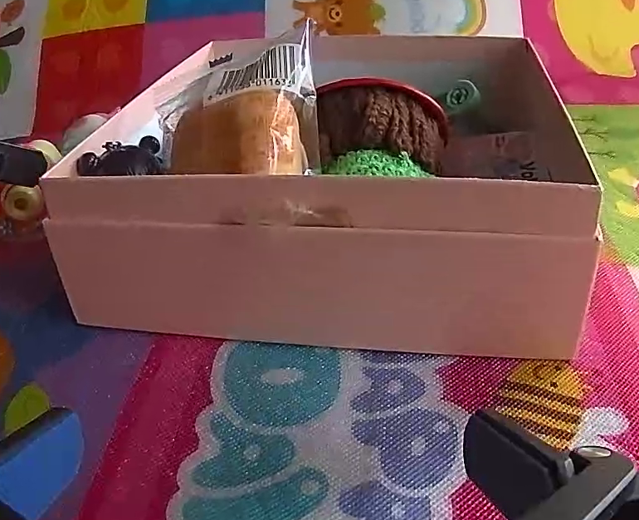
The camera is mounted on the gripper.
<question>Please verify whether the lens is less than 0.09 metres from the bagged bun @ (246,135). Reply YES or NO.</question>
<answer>NO</answer>
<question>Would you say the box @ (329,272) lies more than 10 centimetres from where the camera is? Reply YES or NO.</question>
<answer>YES</answer>
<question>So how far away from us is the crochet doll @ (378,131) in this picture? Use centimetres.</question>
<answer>About 25.2 centimetres</answer>
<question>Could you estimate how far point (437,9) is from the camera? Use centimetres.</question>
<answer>About 44.4 centimetres</answer>
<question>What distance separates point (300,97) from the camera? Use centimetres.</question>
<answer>About 22.7 centimetres</answer>
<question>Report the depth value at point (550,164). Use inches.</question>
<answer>About 9.7 inches</answer>
